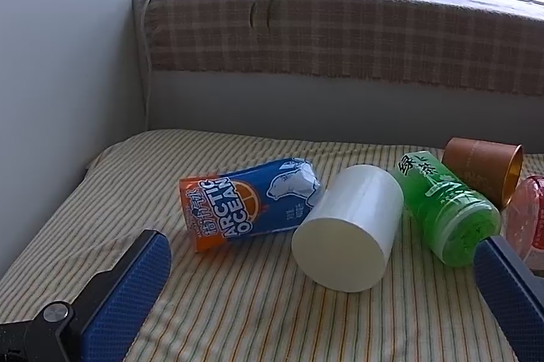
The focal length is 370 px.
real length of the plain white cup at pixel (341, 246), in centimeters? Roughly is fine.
I make the plain white cup at pixel (341, 246) about 11 cm.
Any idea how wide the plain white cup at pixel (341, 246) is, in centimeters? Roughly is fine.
Close to 6 cm.
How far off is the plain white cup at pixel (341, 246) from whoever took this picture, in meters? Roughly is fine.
Estimated at 0.25 m.
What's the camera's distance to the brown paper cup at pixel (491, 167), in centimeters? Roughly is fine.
36 cm from the camera.
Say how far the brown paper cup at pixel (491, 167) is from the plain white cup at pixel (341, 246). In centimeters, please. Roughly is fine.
About 20 cm.
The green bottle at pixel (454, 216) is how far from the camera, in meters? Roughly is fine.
It's about 0.27 m away.
